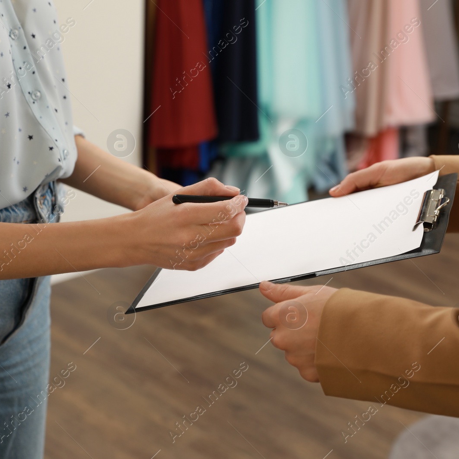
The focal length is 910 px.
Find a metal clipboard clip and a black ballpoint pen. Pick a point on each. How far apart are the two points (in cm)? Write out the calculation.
Metal clipboard clip: at (431, 207), depth ≈ 88.6 cm
Black ballpoint pen: at (218, 199), depth ≈ 86.7 cm
Gap across the image ≈ 20.6 cm
Depth gap = 88.6 − 86.7 = 1.9 cm
Total distance = √(gap across the image² + depth gap²) = √(20.6² + 1.9²) = 20.7 cm
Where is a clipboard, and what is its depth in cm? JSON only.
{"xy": [427, 245], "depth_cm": 83.0}
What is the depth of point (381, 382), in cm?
79.5
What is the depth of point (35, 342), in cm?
101.0
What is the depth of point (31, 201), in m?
0.943
